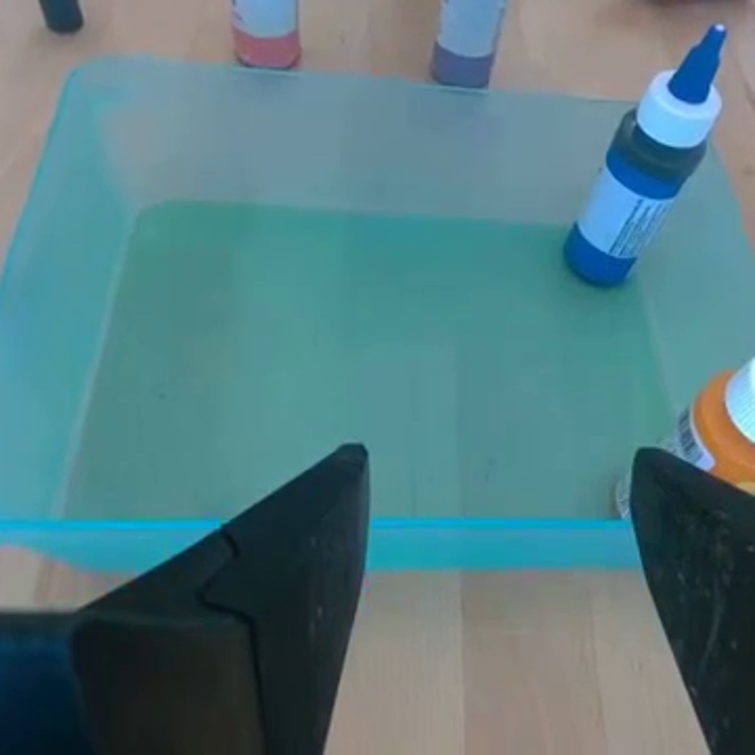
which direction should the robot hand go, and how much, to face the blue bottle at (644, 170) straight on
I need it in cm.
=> Right 7.0 cm and up 3.7 cm.
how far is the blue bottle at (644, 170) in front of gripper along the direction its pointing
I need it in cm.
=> 18.1 cm.
